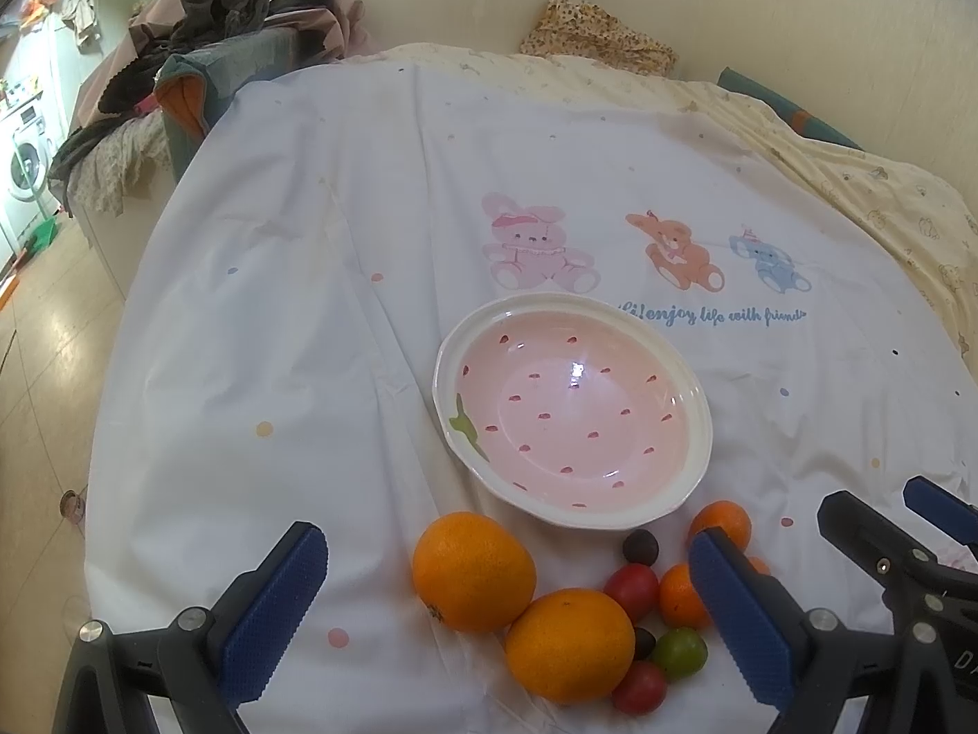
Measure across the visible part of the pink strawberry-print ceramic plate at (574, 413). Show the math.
Physical span ≈ 19.7 cm
Edge pixels: (442, 345), (702, 475)
Span in the image = √((702 − 442)² + (475 − 345)²) = 291 px
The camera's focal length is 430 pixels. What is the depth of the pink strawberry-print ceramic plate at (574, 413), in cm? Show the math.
Depth = focal length × physical span ÷ span in the image = 430 × 19.7 ÷ 291 = 29.1 cm
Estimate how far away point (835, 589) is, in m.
0.22
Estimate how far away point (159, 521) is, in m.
0.18
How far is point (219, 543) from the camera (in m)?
0.18
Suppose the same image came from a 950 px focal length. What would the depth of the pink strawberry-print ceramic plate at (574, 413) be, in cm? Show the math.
Depth = focal length × physical span ÷ span in the image = 950 × 19.7 ÷ 291 = 64.3 cm
